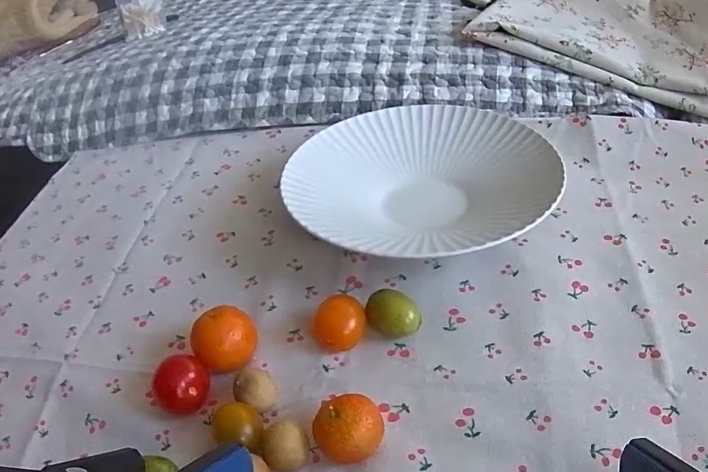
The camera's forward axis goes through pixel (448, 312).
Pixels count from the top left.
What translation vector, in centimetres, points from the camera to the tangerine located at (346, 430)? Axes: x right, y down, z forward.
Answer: (-4.6, 5.9, 27.4)
